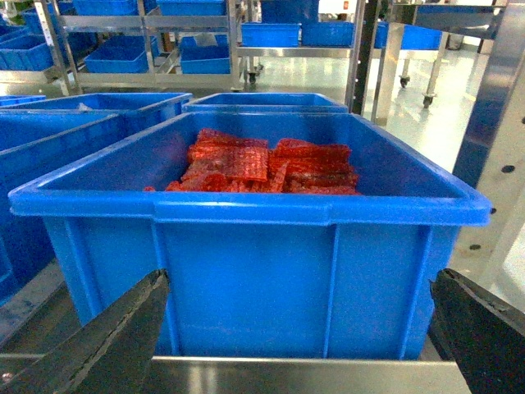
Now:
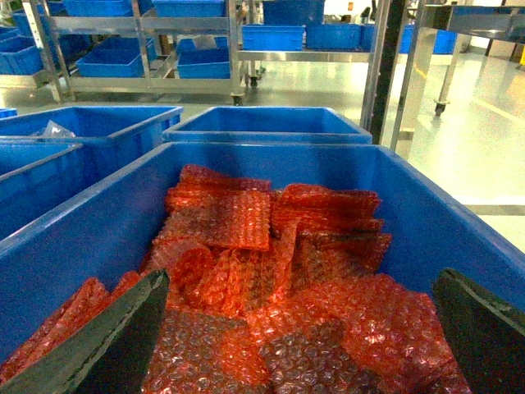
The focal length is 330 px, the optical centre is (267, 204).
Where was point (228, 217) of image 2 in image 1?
[236, 162]
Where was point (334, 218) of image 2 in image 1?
[316, 163]
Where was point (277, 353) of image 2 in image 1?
hidden
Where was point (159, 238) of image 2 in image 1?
[185, 176]
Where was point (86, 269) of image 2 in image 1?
[143, 181]
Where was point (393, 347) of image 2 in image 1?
hidden
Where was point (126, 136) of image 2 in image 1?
[151, 111]
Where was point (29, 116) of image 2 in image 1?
[58, 100]
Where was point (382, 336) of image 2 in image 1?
hidden
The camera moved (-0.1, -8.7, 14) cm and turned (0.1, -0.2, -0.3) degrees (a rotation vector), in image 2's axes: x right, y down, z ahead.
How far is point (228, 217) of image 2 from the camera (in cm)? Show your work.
In image 1: (236, 162)
Lens distortion: small
Without the rotation = (236, 162) rotated by (-0.1, 0.2, 0.3) degrees = (237, 162)
Parallax in y = 162 − 217 = -55 px
Pixels from centre = 162 − 204 = -42 px
Depth = (focal length × move down − pixels from centre × move ahead) ÷ parallax = (330 × (-8.7) − (-42) × 14) ÷ (-55) = (-2871 − (-588)) ÷ (-55) = -2283 ÷ (-55) = 41.5 cm
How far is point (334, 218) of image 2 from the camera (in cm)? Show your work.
In image 1: (316, 163)
Lens distortion: small
Without the rotation = (316, 163) rotated by (-0.1, 0.2, 0.3) degrees = (317, 164)
Parallax in y = 164 − 218 = -54 px
Pixels from centre = 164 − 204 = -40 px
Depth = (focal length × move down − pixels from centre × move ahead) ÷ parallax = (330 × (-8.7) − (-40) × 14) ÷ (-54) = (-2871 − (-560)) ÷ (-54) = -2311 ÷ (-54) = 42.8 cm
